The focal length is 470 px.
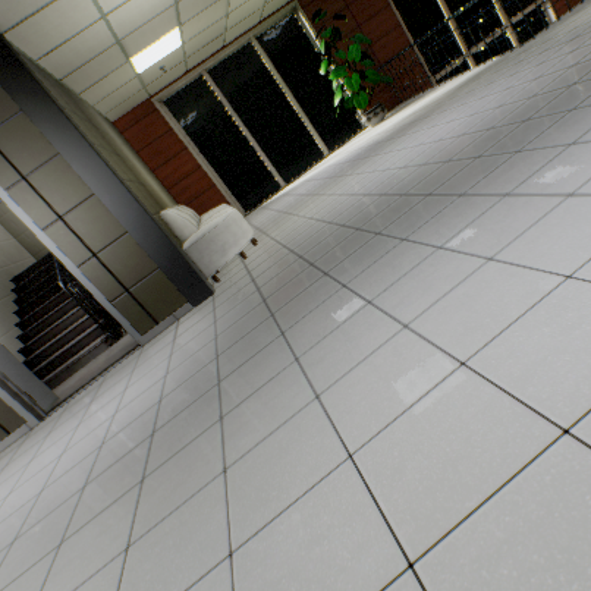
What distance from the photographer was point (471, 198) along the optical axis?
2.87m

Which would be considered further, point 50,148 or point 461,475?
point 50,148

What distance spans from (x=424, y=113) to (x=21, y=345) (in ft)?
24.8

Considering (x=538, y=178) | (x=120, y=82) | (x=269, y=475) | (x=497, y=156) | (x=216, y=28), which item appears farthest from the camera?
(x=216, y=28)

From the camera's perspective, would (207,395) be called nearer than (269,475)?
No

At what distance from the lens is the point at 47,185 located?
17.1 feet

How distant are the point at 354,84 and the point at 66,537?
32.2 ft

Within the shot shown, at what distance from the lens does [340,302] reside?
2.82 metres

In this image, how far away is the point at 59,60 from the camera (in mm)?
6384

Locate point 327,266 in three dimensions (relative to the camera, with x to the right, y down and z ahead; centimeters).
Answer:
(27, -23, 365)

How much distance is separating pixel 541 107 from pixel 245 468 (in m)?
3.48

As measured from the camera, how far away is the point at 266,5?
996 cm

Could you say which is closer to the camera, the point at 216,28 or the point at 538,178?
the point at 538,178

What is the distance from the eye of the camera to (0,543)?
3117 millimetres

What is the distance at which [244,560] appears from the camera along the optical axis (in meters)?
1.50

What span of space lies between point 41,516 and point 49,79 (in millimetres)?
5258

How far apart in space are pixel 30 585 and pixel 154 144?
10.1 metres

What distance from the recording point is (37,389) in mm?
6029

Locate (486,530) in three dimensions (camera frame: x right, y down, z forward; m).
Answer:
(0.44, 0.54, 1.03)

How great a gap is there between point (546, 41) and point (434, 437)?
6678 millimetres

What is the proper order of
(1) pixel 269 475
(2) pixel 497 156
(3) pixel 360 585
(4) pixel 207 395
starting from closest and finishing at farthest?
(3) pixel 360 585 → (1) pixel 269 475 → (4) pixel 207 395 → (2) pixel 497 156

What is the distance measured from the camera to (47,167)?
17.0ft

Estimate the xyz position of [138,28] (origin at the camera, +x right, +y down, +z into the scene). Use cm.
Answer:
(-218, -381, 701)
